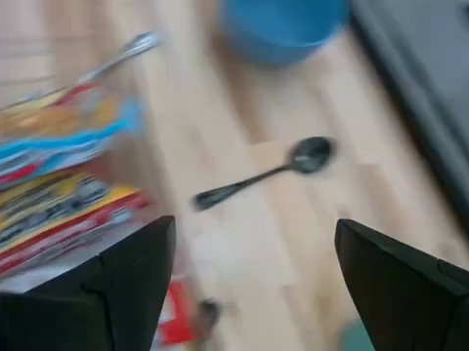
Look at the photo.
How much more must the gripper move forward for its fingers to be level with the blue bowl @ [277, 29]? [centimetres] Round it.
Something like 36 centimetres.
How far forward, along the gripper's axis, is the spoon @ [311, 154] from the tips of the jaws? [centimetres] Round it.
Roughly 24 centimetres ahead of the tips.
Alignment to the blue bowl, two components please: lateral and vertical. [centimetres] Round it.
Jog 5 centimetres right and 9 centimetres up.
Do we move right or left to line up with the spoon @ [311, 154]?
Right, that's it.
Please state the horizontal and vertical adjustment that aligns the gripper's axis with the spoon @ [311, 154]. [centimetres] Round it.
Move 8 centimetres right and 4 centimetres down.
